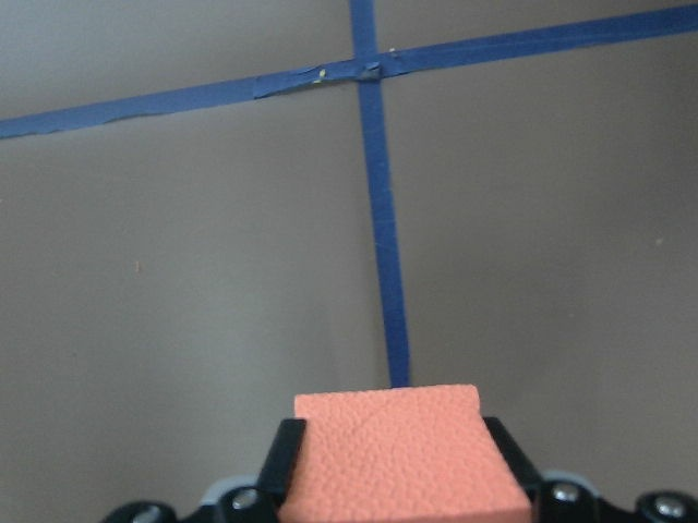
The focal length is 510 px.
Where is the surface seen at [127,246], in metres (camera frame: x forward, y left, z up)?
(0.238, 0.105, 0.008)

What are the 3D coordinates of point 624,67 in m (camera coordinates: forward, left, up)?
(0.198, -0.107, 0.077)

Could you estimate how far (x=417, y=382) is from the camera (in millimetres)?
223

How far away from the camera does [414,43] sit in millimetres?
209

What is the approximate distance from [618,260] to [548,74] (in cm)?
8.0

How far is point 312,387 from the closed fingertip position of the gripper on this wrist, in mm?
76

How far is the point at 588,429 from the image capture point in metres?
0.213

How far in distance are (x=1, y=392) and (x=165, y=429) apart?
0.091m

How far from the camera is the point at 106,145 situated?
0.770ft

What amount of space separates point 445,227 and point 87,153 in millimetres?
169

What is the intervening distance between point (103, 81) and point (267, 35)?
0.080m

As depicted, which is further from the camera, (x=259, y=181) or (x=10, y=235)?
(x=10, y=235)

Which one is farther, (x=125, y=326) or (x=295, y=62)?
(x=125, y=326)

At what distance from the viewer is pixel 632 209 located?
202mm

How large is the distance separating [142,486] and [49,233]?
0.132 metres

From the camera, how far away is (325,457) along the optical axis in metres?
0.128

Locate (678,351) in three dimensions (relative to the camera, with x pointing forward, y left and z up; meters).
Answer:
(0.205, -0.133, -0.036)

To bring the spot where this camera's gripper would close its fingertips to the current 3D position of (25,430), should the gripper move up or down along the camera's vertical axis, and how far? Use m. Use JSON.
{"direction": "down", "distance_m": 0.028}

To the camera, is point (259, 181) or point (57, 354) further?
point (57, 354)

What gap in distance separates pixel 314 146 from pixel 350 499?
0.150m

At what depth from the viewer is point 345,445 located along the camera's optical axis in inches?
5.12

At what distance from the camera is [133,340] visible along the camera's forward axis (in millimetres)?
242

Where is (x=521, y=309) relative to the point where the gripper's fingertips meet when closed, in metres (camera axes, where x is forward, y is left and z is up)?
(0.052, -0.060, 0.038)

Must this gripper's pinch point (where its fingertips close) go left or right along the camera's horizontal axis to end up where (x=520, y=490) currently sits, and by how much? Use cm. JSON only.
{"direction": "right", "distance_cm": 2.5}

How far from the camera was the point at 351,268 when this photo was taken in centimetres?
22.3
